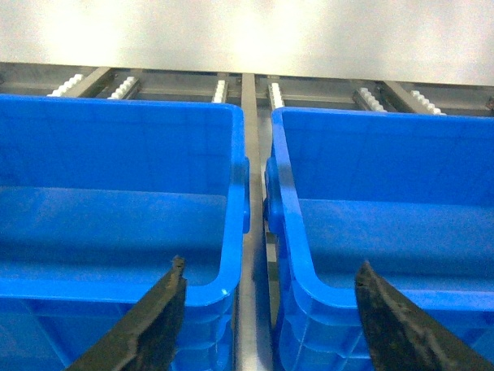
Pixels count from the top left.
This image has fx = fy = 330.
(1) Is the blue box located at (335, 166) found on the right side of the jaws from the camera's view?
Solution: yes
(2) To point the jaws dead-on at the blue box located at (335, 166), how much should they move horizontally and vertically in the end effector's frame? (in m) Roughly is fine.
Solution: right 0.13, down 0.14
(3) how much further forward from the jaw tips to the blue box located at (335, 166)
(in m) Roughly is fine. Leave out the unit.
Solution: 0.40
